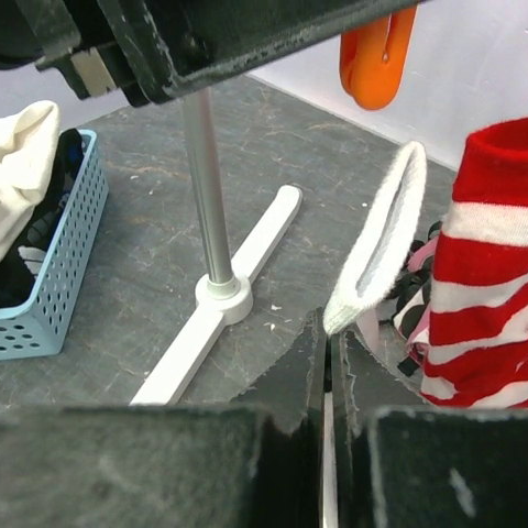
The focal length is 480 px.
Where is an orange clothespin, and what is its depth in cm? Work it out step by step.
Location: (374, 44)
Edge pixels: (341, 47), (403, 61)
Size in the image = √((403 − 341)² + (61 − 47)²) = 64 px
Real size ≈ 1.8 cm
Depth = focal length × real size / size in the image = 480 × 1.8 / 64 = 13.5 cm
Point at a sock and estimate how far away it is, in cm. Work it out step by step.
Location: (377, 253)
Edge pixels: (361, 233), (406, 254)
Size in the image = √((406 − 361)² + (254 − 233)²) = 50 px
Real size ≈ 1.4 cm
Depth = focal length × real size / size in the image = 480 × 1.4 / 50 = 13.4 cm
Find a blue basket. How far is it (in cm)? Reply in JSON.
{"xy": [15, 332], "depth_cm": 42.4}
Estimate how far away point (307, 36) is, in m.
0.12
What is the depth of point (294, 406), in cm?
7.6
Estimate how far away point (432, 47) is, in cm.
64.4
